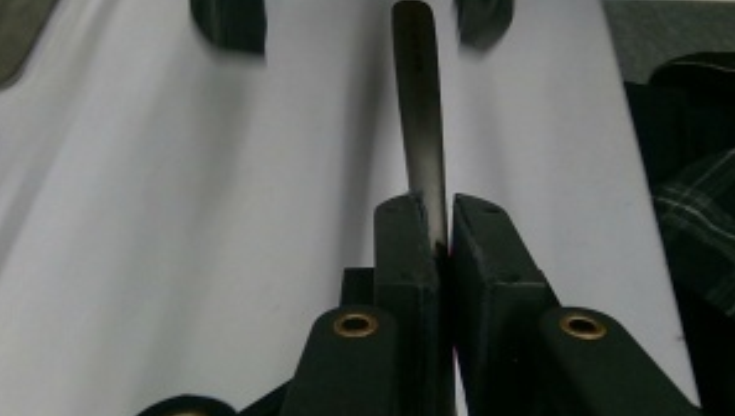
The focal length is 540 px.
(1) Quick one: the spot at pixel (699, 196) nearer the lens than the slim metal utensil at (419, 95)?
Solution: Nope.
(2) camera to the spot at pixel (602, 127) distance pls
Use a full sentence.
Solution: The range from the camera to the spot at pixel (602, 127) is 208 millimetres.
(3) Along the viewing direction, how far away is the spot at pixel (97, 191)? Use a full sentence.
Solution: The spot at pixel (97, 191) lies at roughly 209 millimetres from the camera.
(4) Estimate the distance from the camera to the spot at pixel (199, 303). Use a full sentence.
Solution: The spot at pixel (199, 303) appears at a camera distance of 182 millimetres.
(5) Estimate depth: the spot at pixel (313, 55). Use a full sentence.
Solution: The spot at pixel (313, 55) sits 239 millimetres from the camera.
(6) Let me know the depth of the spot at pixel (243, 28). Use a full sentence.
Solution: The distance between the lens and the spot at pixel (243, 28) is 151 millimetres.
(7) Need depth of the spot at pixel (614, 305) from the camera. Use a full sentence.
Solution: The depth of the spot at pixel (614, 305) is 172 millimetres.
